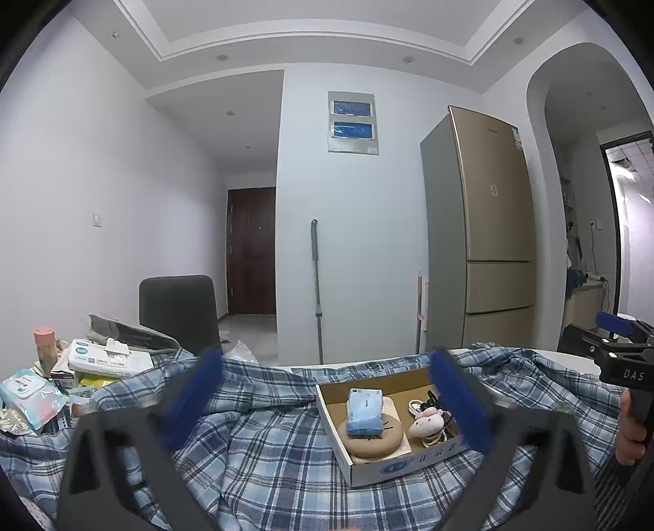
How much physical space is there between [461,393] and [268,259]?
4.137 meters

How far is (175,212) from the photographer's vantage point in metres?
2.321

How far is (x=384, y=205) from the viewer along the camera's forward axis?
1495 millimetres

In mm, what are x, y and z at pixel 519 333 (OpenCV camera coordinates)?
(1065, 316, 1059)

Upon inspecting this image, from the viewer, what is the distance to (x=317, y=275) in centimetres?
148.5

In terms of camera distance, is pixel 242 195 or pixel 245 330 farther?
pixel 242 195

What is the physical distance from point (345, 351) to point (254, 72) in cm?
215.7

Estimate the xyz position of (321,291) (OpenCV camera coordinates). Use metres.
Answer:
(-0.030, 0.093, 1.496)

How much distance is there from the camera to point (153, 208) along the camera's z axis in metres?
1.887

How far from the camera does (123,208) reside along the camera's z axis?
1.438m

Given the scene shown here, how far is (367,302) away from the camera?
151.3 centimetres

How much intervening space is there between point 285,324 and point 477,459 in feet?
4.479

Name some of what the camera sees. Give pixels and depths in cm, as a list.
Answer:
- small white-and-pink plush toy (425, 423): 24.7 cm
- light-blue soft packet (365, 411): 25.8 cm
- tan round cushion (374, 441): 23.2 cm

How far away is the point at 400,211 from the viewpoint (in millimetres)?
1501

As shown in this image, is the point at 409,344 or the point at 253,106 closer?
the point at 409,344

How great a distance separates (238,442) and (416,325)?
4.791ft

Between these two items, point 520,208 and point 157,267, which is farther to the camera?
point 157,267

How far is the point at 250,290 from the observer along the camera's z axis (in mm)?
4101
